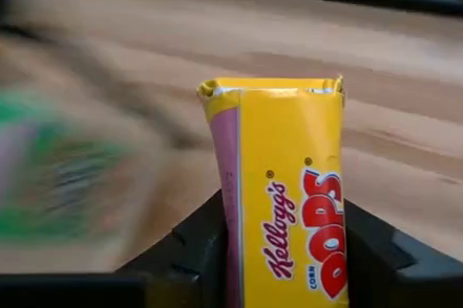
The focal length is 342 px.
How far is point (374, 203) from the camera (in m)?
0.28
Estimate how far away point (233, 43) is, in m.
0.36
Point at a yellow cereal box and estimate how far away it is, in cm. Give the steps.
Location: (285, 215)
Edge pixels: (224, 206), (343, 202)
Span in the image = sqrt((343 - 224)^2 + (206 - 202)^2) = 119 px
Physical span ≈ 2.6 cm
Depth = focal length * physical span / span in the image = 342 * 2.6 / 119 = 7.5 cm
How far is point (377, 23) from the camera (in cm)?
32.6
